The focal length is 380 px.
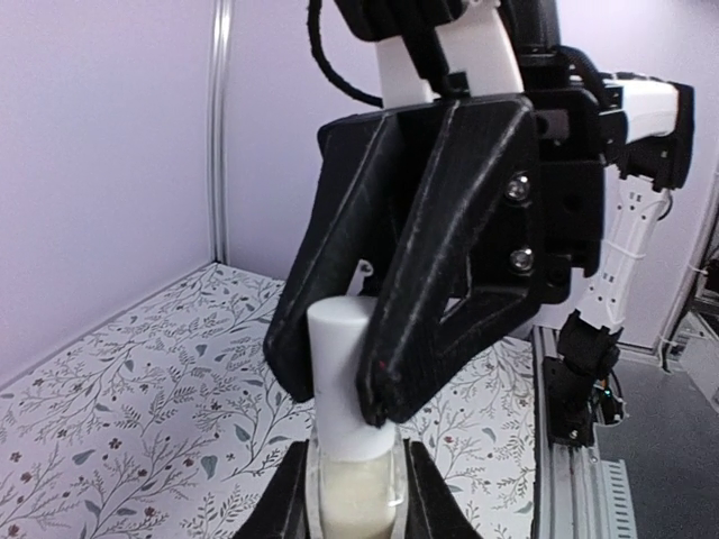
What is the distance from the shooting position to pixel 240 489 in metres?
0.34

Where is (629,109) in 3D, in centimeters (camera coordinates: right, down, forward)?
(21.0, -11.9, 22.6)

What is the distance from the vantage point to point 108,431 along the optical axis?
1.230 ft

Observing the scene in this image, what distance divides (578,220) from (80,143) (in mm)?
667

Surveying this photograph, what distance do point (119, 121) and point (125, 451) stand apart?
1.734 ft

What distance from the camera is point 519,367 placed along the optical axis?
1.892 ft

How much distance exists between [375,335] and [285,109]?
0.75 metres

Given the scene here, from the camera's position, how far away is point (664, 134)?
0.29 m

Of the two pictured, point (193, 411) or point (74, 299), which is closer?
point (193, 411)

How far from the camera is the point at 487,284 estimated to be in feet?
0.35

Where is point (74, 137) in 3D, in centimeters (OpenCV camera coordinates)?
(-44.8, -20.3, 47.4)

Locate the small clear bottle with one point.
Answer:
(357,486)

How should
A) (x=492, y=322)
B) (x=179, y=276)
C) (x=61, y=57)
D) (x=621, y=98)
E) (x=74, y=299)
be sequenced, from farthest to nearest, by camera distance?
(x=179, y=276) > (x=74, y=299) > (x=61, y=57) > (x=621, y=98) > (x=492, y=322)

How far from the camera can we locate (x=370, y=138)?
0.10 m

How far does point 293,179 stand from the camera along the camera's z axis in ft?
2.54

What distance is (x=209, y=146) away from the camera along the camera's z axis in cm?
79.3

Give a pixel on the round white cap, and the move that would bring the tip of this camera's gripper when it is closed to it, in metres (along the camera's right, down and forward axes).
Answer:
(335,357), offset (-0.004, -0.035, -0.027)

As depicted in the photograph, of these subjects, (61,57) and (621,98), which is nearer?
(621,98)

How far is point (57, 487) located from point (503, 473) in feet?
1.68
